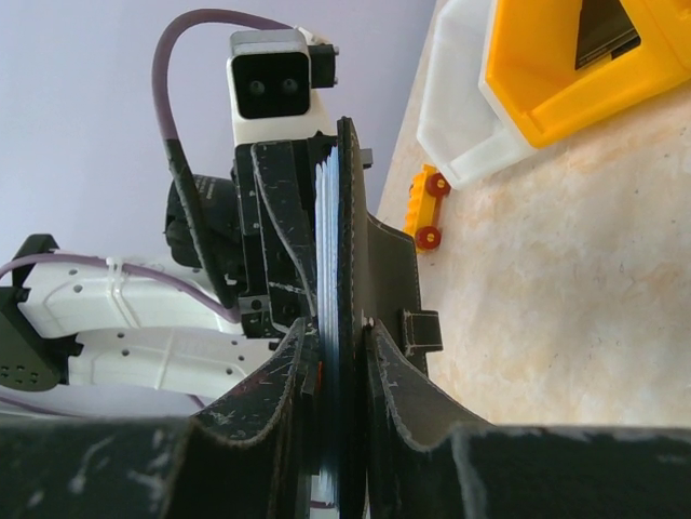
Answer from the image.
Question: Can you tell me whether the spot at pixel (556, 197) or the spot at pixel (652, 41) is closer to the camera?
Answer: the spot at pixel (652, 41)

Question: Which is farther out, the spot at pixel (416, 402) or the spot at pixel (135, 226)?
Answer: the spot at pixel (135, 226)

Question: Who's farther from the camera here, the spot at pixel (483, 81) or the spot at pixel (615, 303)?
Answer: the spot at pixel (483, 81)

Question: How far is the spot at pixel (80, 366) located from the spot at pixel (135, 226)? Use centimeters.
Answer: about 36.1cm

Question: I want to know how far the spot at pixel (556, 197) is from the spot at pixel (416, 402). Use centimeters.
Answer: about 32.5cm

